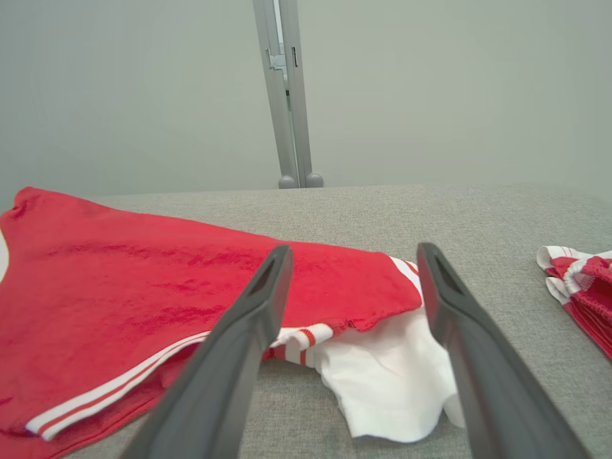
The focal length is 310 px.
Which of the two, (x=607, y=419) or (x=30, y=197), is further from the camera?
(x=30, y=197)

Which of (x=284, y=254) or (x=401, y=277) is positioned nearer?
(x=284, y=254)

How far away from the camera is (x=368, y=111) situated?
0.604 m

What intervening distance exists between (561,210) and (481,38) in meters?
0.387

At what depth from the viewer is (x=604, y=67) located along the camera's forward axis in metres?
0.532

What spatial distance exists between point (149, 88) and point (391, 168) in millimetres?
490

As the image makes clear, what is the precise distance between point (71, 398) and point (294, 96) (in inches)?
21.70

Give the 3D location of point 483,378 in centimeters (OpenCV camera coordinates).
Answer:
(3.6, 3.1, 6.0)

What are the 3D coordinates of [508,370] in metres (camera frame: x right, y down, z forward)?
(0.042, 0.029, 0.060)

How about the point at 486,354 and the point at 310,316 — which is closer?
the point at 486,354

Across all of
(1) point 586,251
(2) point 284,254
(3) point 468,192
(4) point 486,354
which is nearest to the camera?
(4) point 486,354

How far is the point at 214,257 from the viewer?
0.773 feet

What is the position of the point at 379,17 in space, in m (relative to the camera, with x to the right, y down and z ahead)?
(0.124, -0.360, 0.514)

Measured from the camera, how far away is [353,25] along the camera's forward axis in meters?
0.523

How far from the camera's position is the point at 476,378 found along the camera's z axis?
0.202 ft

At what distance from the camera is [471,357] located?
2.58 inches

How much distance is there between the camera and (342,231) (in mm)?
297

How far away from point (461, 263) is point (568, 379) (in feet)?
0.350

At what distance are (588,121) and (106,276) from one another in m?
0.868

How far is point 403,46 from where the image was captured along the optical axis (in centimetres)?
53.6

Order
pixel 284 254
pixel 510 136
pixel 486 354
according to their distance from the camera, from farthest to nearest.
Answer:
pixel 510 136 → pixel 284 254 → pixel 486 354

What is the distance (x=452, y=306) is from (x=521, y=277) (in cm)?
20.3

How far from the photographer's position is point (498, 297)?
0.215 m
